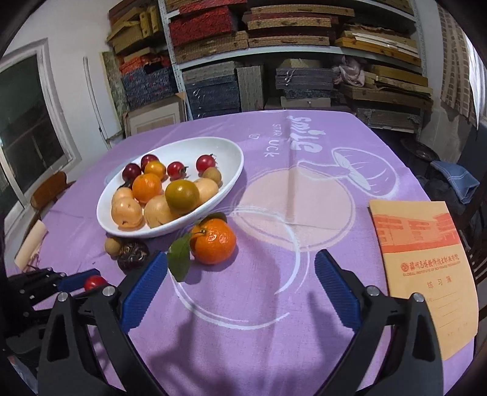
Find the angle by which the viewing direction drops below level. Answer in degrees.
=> 39
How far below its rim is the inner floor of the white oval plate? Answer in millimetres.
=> 29
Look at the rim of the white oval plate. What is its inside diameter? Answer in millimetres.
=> 243
